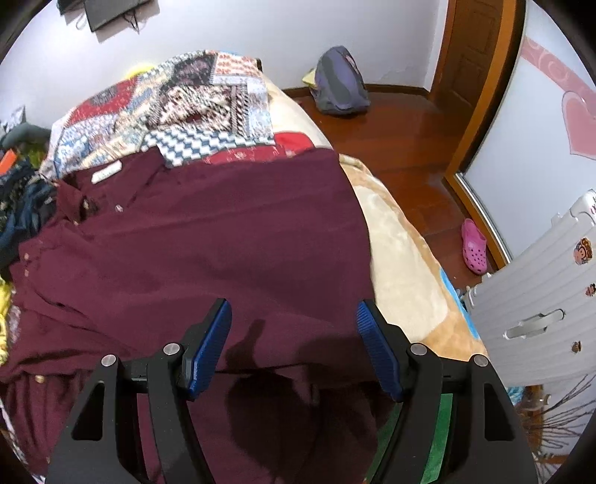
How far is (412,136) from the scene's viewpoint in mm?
1084

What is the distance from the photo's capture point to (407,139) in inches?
42.04

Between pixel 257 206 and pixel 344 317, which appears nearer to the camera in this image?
pixel 344 317

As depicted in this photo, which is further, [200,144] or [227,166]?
[200,144]

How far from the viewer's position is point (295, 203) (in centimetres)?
22.0

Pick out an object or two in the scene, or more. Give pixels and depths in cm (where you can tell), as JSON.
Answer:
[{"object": "backpack", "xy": [341, 82], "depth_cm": 103.0}, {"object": "pink shoe", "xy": [474, 247], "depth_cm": 68.4}, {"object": "white suitcase", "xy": [540, 298]}, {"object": "patchwork garment", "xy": [175, 108], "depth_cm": 39.1}]

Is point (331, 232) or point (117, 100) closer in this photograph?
point (331, 232)

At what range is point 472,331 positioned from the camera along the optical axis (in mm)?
199

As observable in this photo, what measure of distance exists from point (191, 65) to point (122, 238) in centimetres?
57.1

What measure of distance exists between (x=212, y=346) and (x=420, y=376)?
0.252 ft

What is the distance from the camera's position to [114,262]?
18.7cm

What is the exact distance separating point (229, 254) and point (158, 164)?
0.646 ft

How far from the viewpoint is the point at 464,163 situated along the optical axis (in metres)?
0.735

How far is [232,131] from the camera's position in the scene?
15.94 inches

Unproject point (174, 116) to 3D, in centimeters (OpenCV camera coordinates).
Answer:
(-25.0, -28.2, 39.1)

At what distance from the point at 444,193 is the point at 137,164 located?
44.06 inches

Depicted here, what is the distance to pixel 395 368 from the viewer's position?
6.4 cm

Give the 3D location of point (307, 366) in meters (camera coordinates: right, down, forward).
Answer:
(0.011, 0.076, 0.133)
